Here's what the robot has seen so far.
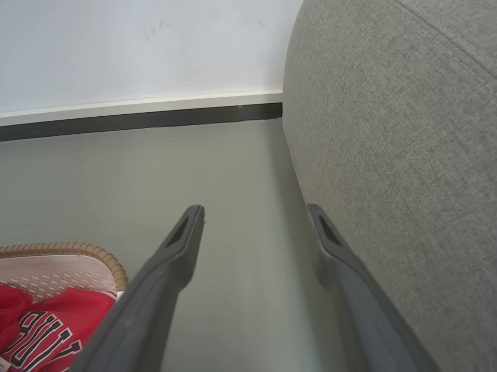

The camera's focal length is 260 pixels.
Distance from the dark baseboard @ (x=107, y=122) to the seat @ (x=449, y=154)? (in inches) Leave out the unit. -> 24.0
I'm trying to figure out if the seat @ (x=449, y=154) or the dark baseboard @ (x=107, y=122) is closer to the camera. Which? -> seat
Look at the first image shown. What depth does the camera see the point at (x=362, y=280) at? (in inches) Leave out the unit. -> 2.6
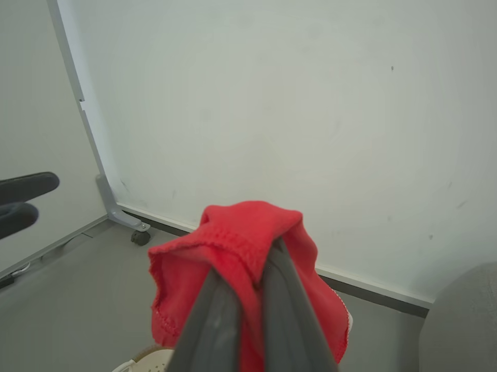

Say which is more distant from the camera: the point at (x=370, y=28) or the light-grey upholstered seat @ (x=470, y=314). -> point at (x=370, y=28)
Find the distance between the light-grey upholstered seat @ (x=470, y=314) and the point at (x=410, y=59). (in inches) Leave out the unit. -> 16.8
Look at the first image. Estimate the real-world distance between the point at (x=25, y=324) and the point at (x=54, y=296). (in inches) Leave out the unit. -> 1.6
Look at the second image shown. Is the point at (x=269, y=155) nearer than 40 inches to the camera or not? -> Yes
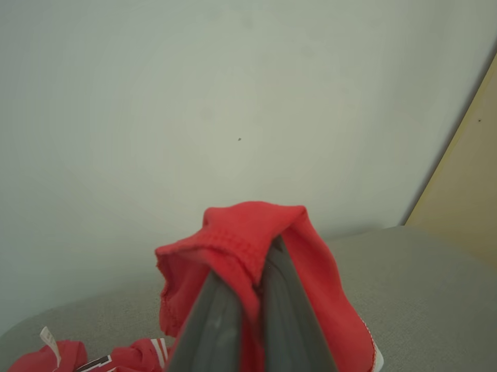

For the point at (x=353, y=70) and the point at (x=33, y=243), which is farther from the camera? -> point at (x=353, y=70)
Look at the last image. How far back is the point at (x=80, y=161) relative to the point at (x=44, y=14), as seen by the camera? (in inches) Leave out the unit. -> 3.2
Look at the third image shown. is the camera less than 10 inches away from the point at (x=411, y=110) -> No
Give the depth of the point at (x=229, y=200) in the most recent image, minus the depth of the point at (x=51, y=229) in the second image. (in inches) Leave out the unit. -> -13.6
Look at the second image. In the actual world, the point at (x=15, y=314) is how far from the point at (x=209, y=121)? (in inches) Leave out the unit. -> 31.2
